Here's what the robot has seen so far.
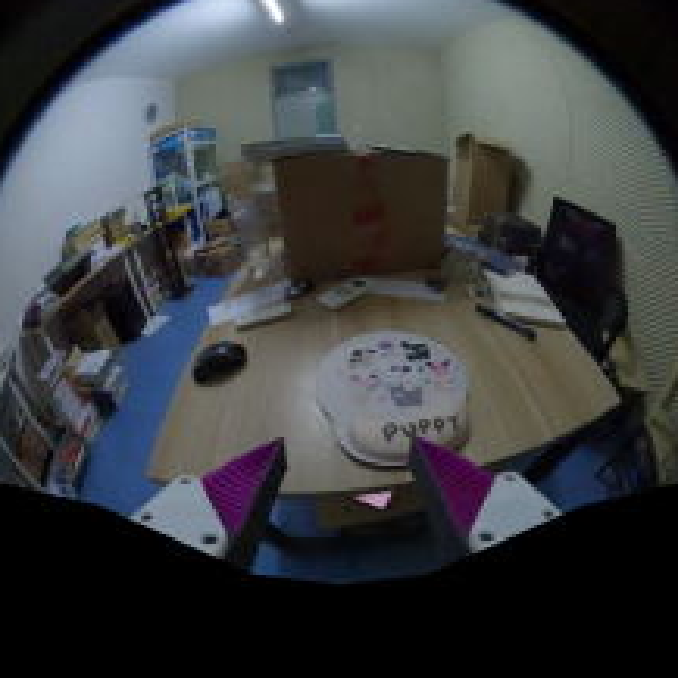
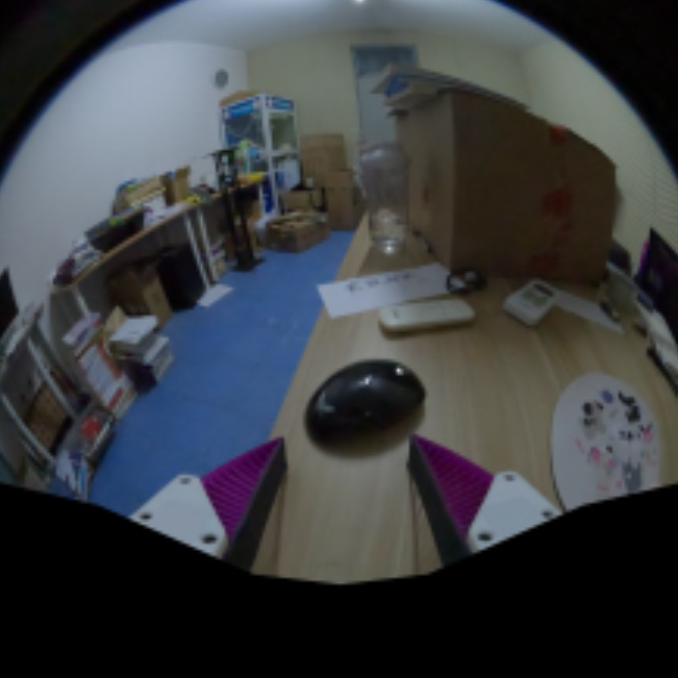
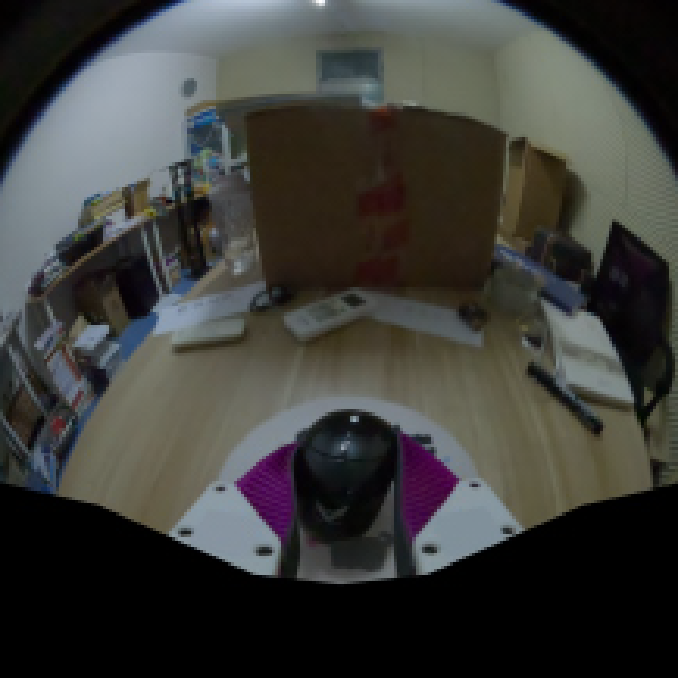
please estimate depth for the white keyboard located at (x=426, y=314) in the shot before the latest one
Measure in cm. 31.9
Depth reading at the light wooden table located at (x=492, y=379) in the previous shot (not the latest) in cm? 24.5
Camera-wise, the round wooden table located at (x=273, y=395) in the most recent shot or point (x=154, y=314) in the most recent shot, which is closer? round wooden table located at (x=273, y=395) in the most recent shot
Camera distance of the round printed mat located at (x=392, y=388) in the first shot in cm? 37.8
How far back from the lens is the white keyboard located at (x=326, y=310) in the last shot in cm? 38.5
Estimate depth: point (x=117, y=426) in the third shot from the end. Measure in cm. 115.6
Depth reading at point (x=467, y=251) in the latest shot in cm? 42.2
